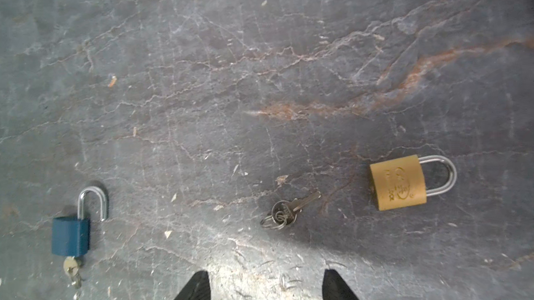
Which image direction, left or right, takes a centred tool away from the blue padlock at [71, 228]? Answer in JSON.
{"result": "right"}
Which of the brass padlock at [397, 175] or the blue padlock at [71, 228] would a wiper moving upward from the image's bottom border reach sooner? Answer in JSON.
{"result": "the blue padlock"}
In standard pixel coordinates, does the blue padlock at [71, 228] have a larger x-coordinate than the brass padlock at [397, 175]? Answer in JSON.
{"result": "no"}
